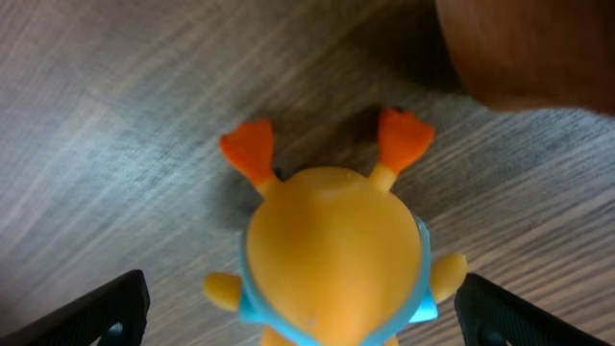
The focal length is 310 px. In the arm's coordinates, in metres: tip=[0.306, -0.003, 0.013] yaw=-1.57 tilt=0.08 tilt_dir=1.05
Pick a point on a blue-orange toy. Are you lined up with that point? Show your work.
Blue-orange toy: pixel (340, 282)
Going straight down, the gripper lands at: (309, 239)
Gap right in the picture: about 0.010 m
Gap up in the picture: about 0.020 m (as if seen from straight overhead; perspective puts the point's pixel below the landing spot)
Picture right, in the arm's axes = (cos(yaw), sin(yaw)) = (cos(-1.57), sin(-1.57)) = (0.001, -1.000)
Picture up, in the arm's axes = (-sin(yaw), cos(yaw)) = (1.000, 0.001)
Move = gap right * picture right + gap up * picture up = 0.010 * (0.001, -1.000) + 0.020 * (1.000, 0.001) = (0.020, -0.010) m
Goal = tip + move = (0.306, -0.003) + (0.020, -0.010) = (0.326, -0.013) m
Distance to move = sqrt(0.020^2 + (-0.010)^2) = 0.022 m
Lined up (within 0.02 m)? 0.022 >= 0.02, so no
